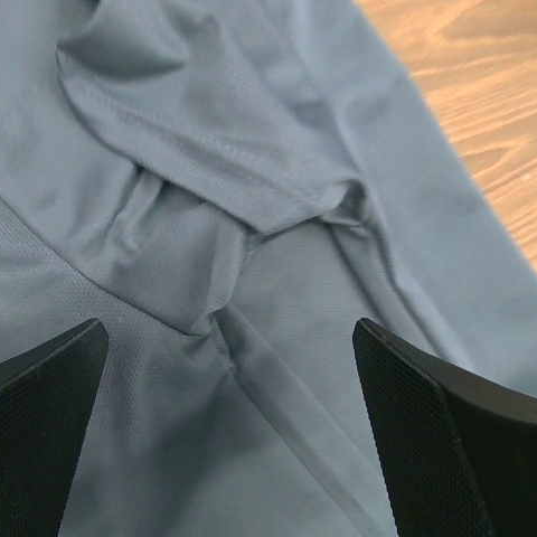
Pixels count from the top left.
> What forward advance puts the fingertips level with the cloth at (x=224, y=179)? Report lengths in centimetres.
6.3 centimeters
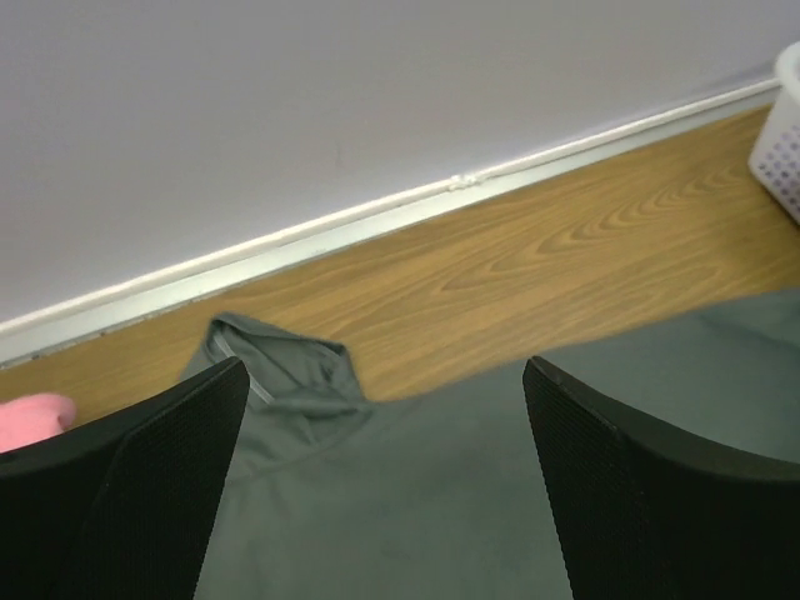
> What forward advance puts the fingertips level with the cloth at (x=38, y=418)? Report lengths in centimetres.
4.5 centimeters
